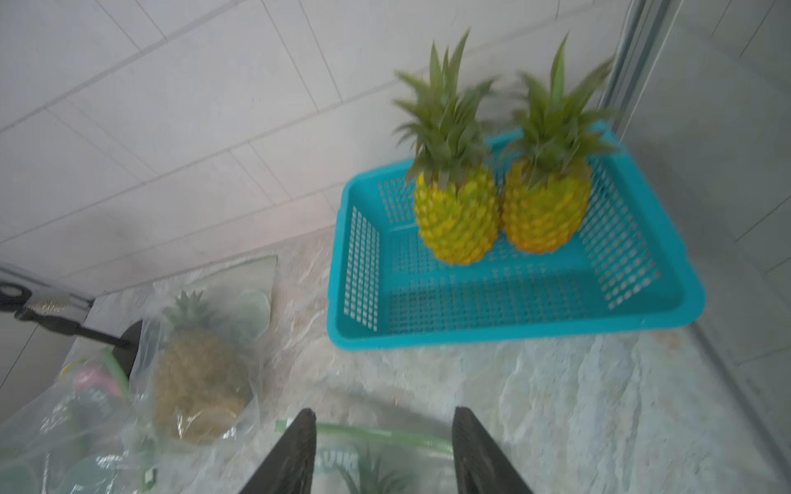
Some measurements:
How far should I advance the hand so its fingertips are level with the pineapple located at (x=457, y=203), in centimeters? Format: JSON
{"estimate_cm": 24.6}
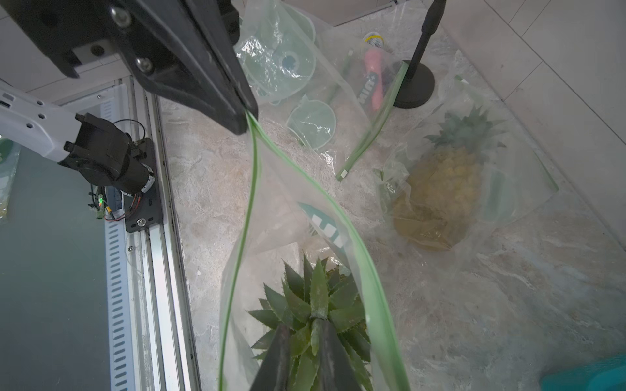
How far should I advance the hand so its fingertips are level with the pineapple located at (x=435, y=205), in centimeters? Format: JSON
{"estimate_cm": 20.6}
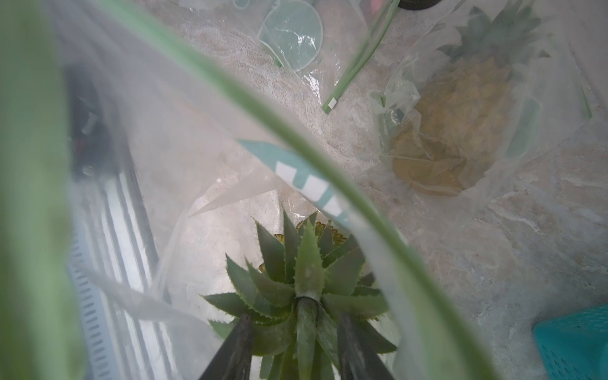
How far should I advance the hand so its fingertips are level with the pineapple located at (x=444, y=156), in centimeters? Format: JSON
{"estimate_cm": 15.8}
